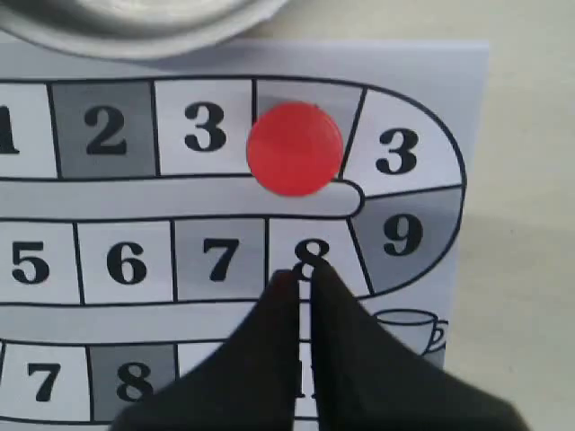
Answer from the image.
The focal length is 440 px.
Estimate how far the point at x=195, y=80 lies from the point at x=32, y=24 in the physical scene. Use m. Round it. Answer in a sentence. distance from the point at x=32, y=24 to the point at x=195, y=80 is roughly 0.07m
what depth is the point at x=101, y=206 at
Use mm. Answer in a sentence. Seen from the camera, the point at x=101, y=206 lies at a depth of 214mm.
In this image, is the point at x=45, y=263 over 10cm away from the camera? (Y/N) Y
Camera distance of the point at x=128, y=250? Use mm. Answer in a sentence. The point at x=128, y=250 has a depth from the camera of 219mm.
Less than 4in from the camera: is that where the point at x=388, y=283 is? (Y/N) N
